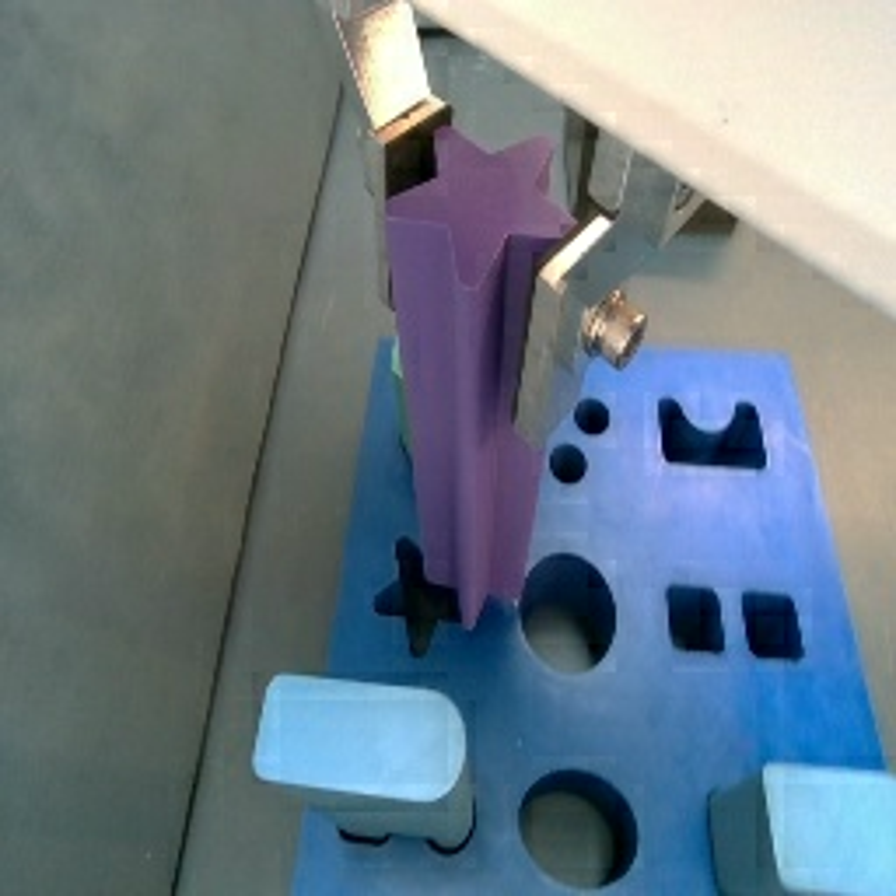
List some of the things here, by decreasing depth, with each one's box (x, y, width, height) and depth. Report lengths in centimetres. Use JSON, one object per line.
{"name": "blue board with holes", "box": [294, 346, 592, 550], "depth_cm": 26.6}
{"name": "light blue block", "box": [710, 763, 186, 133], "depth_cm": 16.4}
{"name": "light blue block", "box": [252, 676, 220, 171], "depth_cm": 13.4}

